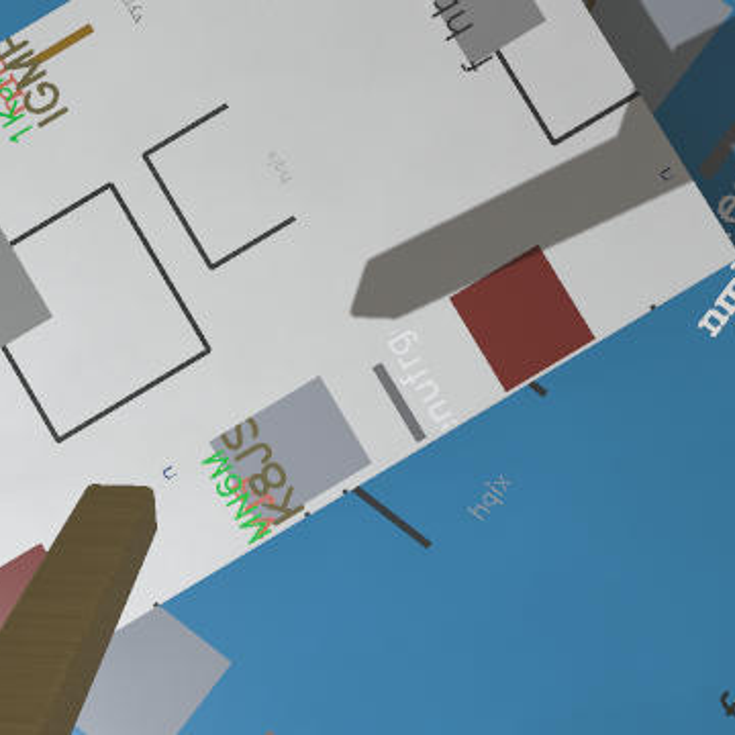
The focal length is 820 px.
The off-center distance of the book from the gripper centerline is 4.8 cm left.
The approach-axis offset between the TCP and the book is 6.4 cm.
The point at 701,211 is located 10.0 cm from the end effector's fingertips.
